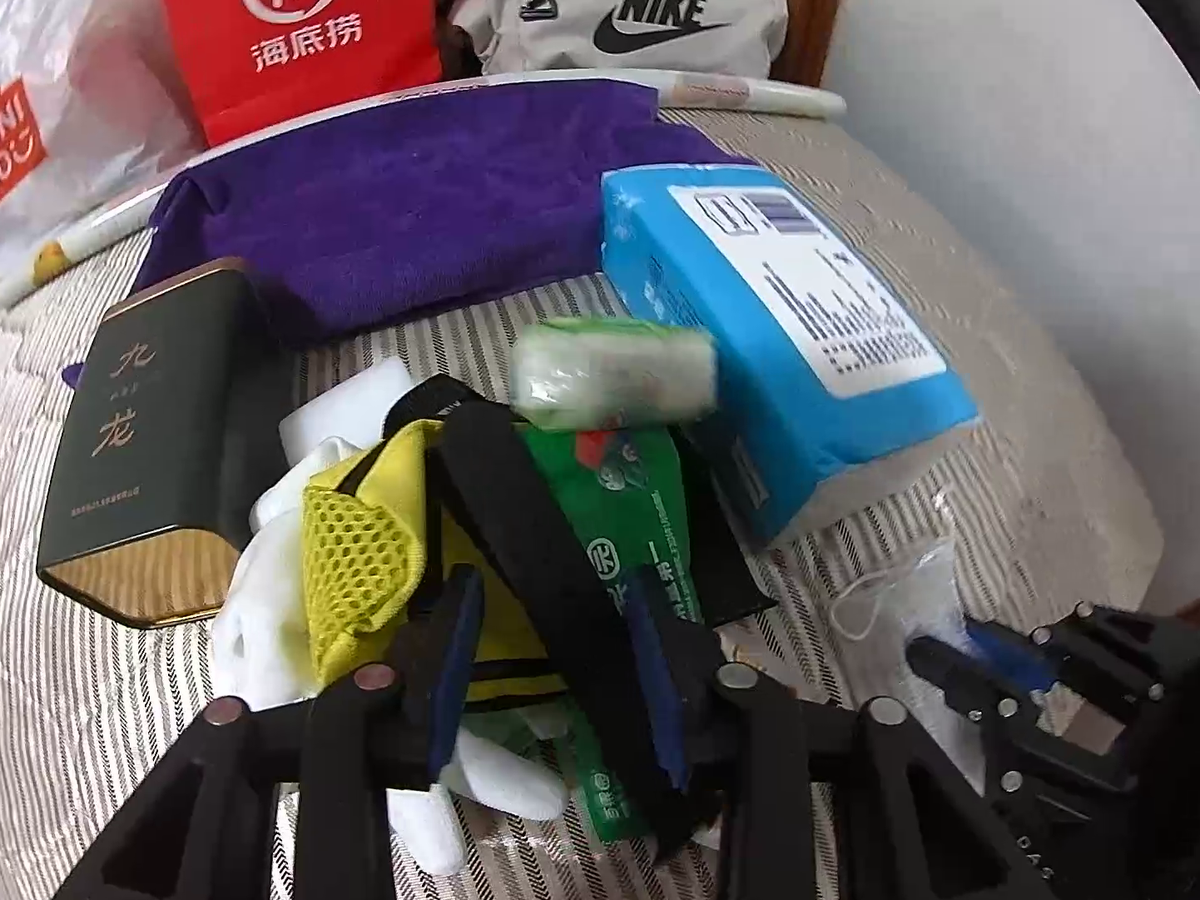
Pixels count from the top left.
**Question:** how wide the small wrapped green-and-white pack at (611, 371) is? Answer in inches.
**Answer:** 1.1 in.

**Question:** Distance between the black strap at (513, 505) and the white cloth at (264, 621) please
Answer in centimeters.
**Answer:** 6.6 cm.

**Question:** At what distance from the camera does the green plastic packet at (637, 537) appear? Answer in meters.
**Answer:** 0.129 m.

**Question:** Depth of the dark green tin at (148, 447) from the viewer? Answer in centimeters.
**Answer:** 11.2 cm.

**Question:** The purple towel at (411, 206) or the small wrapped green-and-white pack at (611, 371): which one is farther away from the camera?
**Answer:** The purple towel.

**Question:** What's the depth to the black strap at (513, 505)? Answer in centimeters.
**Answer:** 12.1 cm.

